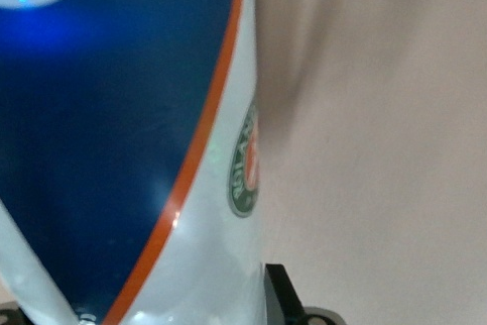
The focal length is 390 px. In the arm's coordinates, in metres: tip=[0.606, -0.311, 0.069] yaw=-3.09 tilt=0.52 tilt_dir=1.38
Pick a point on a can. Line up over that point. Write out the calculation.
Can: at (63, 69)
Going straight down, the gripper lands at: (193, 175)
Error right in the image ≈ -0.005 m
Error up in the image ≈ 0.115 m
Image right, in the arm's axes = (cos(yaw), sin(yaw)) = (cos(-3.09), sin(-3.09)) = (-0.999, -0.052)
Image up, in the arm's axes = (-sin(yaw), cos(yaw)) = (0.052, -0.999)
Move = error right × image right + error up × image up = -0.005 × (-0.999, -0.052) + 0.115 × (0.052, -0.999) = (0.011, -0.115) m
Target = tip + move = (0.606, -0.311) + (0.011, -0.115) = (0.617, -0.426) m
Length of the move = √(0.011² + (-0.115)²) = 0.116 m
Lined up to begin with (within 0.02 m)? 0.116 ≥ 0.02, so no
